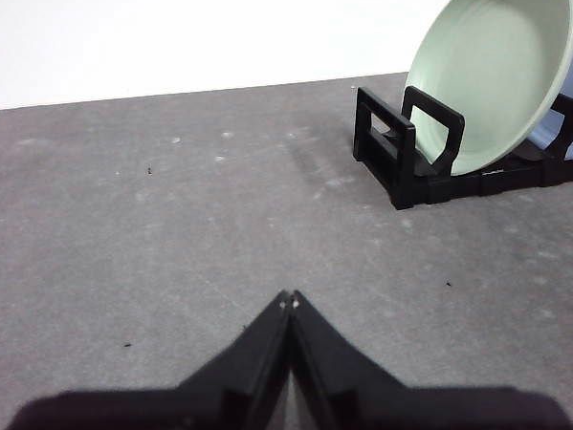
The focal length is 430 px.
**Determine the additional camera distance of pixel (285, 80) over pixel (245, 345). [meters] Round it.**
0.63

**Is it pixel (108, 37) or pixel (286, 362) that's farther from the camera?**
pixel (108, 37)

**distance pixel (38, 58) and pixel (285, 80)
[meters] Round it.**
0.37

**What's the distance between pixel (256, 120) and pixel (351, 228)? [meters] Round it.**
0.27

**Please estimate how far pixel (286, 362) lies from pixel (108, 37). [meters] Round it.**
0.65

**Depth estimate for pixel (256, 120), please. [meters] Round it.**
0.58

**Which of pixel (351, 228) or pixel (38, 58) is the shorter distance from the camera?**
pixel (351, 228)

